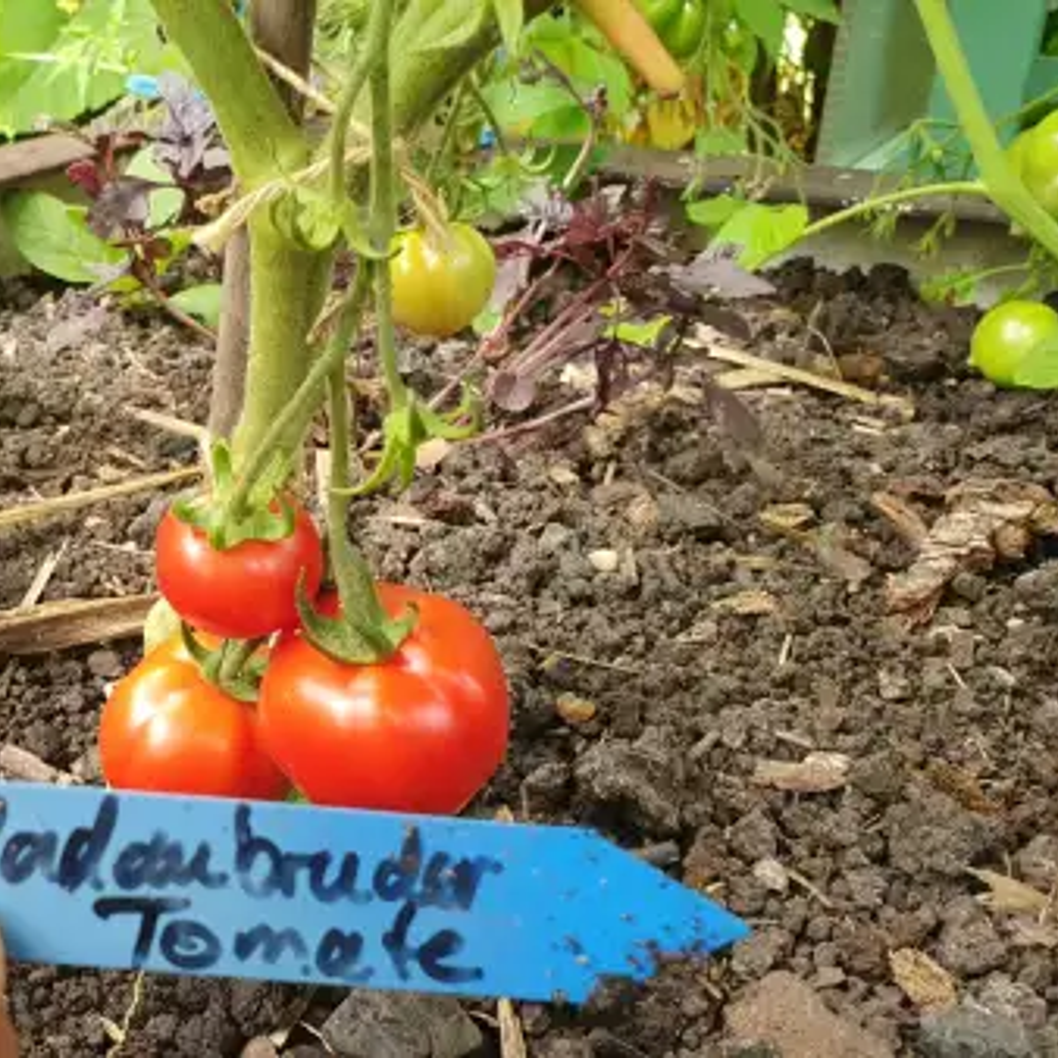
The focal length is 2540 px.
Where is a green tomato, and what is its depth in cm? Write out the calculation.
Location: (439, 280)
Endpoints: (402, 323), (480, 233)
Size in the image = √((480 − 402)² + (323 − 233)²) = 119 px
True size ≈ 3.5 cm
Depth = focal length × true size ÷ size in the image = 2540 × 3.5 ÷ 119 = 74.7 cm
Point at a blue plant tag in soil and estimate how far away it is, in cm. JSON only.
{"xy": [305, 890], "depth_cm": 43.3}
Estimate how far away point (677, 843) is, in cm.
59.3
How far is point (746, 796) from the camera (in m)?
0.609
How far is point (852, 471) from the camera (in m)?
0.791
